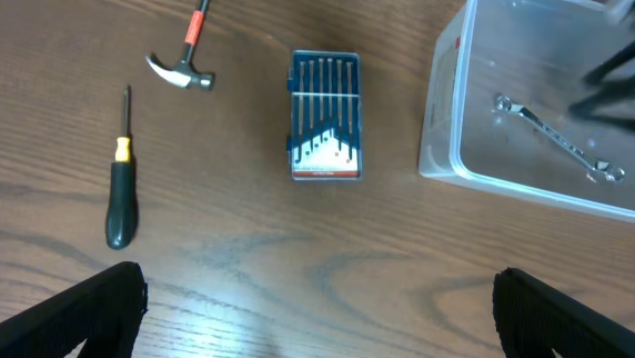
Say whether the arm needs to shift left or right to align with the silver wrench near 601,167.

With respect to the fingers, the silver wrench near 601,167 is located on the right.

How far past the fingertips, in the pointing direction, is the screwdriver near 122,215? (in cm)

The approach-axis offset between the TCP and the screwdriver near 122,215 is 19.0 centimetres.

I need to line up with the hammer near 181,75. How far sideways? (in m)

I need to move sideways to line up with the hammer near 181,75, and the move is 0.136 metres to the left.

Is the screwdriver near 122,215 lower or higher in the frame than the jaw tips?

The screwdriver near 122,215 is higher in the frame.

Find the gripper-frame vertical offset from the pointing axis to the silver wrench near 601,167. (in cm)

In the tool frame, the vertical correction needed to align with the silver wrench near 601,167 is 11.7 centimetres down.

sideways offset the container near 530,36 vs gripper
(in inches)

The lateral shift required before the jaws line up with the container near 530,36 is 8.8 inches to the right.

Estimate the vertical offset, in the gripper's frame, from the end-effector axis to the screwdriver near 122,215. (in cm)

In the tool frame, the vertical correction needed to align with the screwdriver near 122,215 is 11.2 centimetres down.

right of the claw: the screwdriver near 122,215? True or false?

False.

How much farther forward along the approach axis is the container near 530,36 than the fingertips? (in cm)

The remaining forward travel before the fingers are even with the container near 530,36 is 32.9 centimetres.

